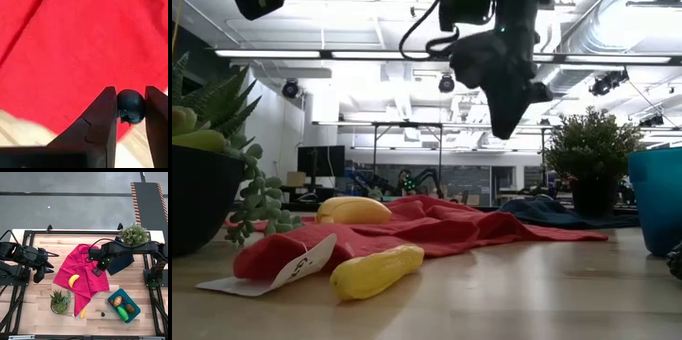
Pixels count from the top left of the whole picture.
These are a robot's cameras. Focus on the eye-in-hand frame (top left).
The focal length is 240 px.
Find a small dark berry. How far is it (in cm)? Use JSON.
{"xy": [128, 106], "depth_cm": 9.6}
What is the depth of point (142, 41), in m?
0.215
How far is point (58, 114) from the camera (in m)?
0.240
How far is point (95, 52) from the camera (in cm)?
21.5
